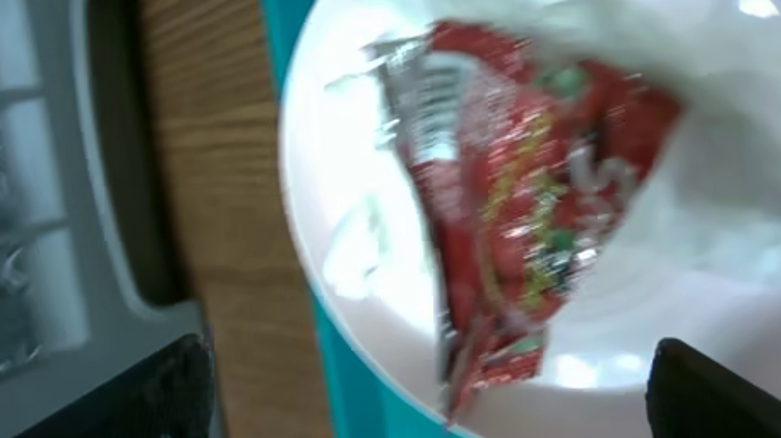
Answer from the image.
**Question:** Would the wrapper at (519, 201) survive a crop that discards the left half of the image?
**Answer:** yes

**Question:** Within the frame, could more equal-width items be lined up side by side to the right of the paper at (727, 151) than to its left?
**Answer:** no

**Question:** Suppose you trimmed away the right half of the picture. Would most of the paper at (727, 151) remain?
**Answer:** no

